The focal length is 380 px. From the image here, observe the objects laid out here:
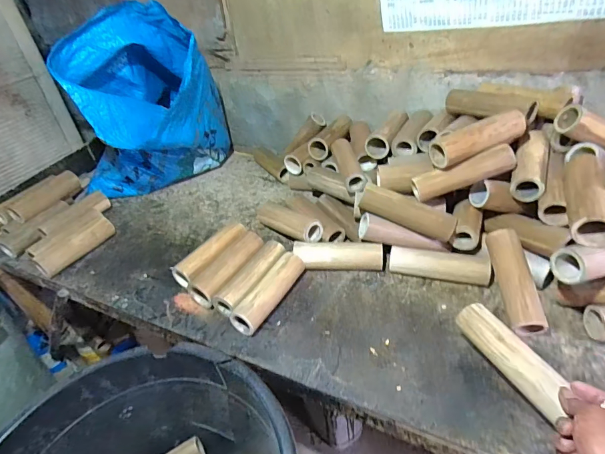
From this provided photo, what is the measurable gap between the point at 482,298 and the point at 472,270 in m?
0.054

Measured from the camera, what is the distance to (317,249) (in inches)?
30.82

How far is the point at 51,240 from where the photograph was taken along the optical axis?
2.967 ft

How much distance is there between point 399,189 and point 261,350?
402 mm

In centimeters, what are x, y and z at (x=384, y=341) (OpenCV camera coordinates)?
(13.6, 19.0, 63.5)

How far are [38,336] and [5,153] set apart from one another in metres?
0.634

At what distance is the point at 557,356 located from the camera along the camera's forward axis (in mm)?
587

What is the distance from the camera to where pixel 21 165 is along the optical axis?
43.64 inches

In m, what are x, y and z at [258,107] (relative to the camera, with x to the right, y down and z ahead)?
(-0.139, -0.374, 1.194)

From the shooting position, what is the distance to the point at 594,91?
31.56 inches

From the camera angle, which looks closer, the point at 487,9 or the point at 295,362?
the point at 295,362

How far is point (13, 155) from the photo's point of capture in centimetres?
108.7

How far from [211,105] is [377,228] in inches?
24.14

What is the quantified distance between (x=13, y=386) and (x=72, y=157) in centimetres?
69.9

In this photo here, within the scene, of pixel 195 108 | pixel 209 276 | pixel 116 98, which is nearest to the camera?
pixel 209 276

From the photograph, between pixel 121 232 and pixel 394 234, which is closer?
pixel 394 234

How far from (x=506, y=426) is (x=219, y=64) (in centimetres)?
116.8

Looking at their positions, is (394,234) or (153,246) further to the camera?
(153,246)

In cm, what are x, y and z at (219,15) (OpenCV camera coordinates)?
(-24.2, -62.0, 111.0)

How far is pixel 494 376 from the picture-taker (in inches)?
22.26

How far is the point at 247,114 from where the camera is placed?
1228mm

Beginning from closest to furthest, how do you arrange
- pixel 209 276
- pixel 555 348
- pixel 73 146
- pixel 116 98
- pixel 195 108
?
pixel 555 348, pixel 209 276, pixel 116 98, pixel 195 108, pixel 73 146

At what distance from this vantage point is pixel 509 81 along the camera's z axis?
0.851 metres
